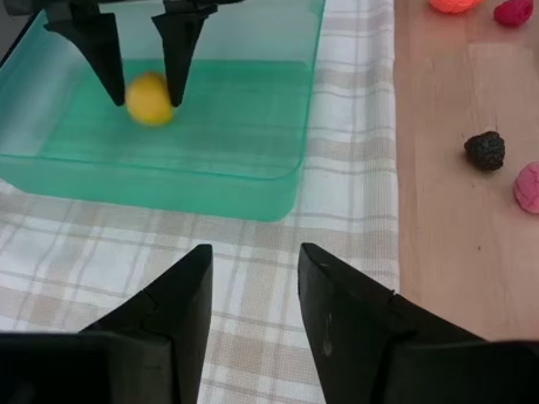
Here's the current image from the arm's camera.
The camera is separated from the lemon by 0.298 m.
From the hand's current position, the lemon is to the left.
In image space, the end effector points at the lemon after moving up.
